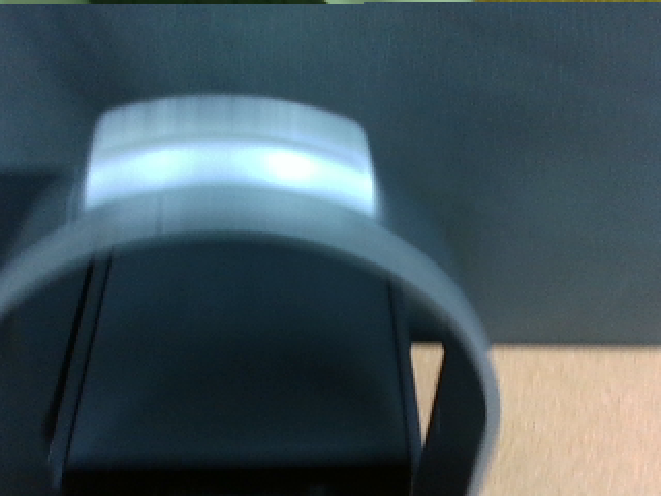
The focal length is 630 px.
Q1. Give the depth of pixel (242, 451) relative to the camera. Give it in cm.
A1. 21.0 cm.

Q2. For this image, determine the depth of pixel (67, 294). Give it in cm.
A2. It's about 23.8 cm away.

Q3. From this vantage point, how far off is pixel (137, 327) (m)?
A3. Its depth is about 0.232 m.

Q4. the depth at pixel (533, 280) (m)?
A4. I'd estimate 0.504 m.

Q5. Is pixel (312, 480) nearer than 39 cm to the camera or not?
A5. Yes.

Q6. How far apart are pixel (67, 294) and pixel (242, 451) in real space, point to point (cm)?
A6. Somewhere around 9.0 cm.

